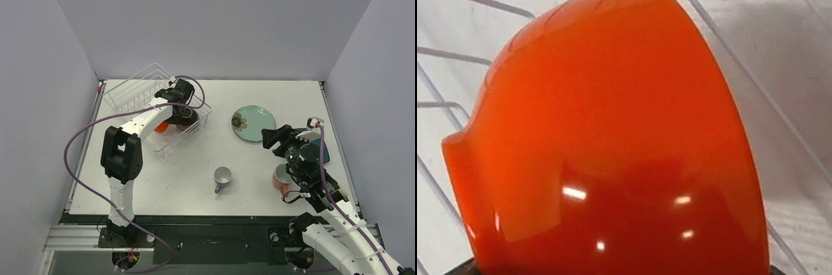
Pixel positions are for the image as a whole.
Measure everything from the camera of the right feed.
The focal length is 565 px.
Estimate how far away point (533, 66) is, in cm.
12.4
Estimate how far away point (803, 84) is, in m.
0.219
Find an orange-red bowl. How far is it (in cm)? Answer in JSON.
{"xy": [617, 179], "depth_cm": 11.4}
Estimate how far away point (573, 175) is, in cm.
11.5
